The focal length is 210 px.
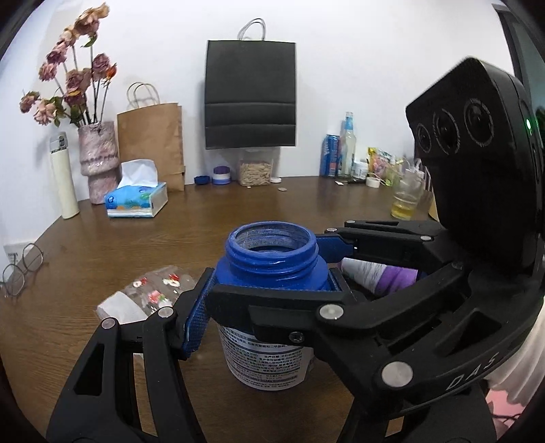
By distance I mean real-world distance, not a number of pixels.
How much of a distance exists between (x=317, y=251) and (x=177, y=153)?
1.909 ft

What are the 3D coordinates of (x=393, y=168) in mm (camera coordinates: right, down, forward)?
(517, -203, 757)

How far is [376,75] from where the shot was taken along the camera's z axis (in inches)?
27.37

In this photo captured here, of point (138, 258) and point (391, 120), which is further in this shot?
point (391, 120)

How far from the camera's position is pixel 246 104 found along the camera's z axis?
19.90 inches

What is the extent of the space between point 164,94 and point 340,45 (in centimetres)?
68.5

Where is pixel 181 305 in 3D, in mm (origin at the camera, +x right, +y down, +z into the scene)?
(-38, 38, 78)

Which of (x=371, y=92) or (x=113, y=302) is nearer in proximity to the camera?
(x=113, y=302)

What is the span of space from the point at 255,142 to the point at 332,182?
0.33m

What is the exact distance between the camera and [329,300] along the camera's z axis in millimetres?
61

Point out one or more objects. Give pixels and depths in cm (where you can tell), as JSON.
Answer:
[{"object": "clear printed plastic cup", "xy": [146, 296]}, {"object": "vase", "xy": [97, 160], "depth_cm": 42.4}, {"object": "brown table", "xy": [238, 211], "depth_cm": 46.1}, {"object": "blue jar", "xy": [273, 269], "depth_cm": 8.3}, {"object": "purple-and-white pack", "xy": [378, 278], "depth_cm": 20.4}, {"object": "tissue box", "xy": [136, 199], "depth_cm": 38.8}]

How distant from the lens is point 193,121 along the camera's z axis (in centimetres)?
58.6

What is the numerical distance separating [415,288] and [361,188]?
69.9cm

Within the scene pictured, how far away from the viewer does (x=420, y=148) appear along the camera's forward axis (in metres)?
0.10

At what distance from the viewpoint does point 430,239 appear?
9.5 cm

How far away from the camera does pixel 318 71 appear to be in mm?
632

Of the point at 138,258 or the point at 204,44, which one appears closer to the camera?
the point at 138,258

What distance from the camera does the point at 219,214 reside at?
1.458ft
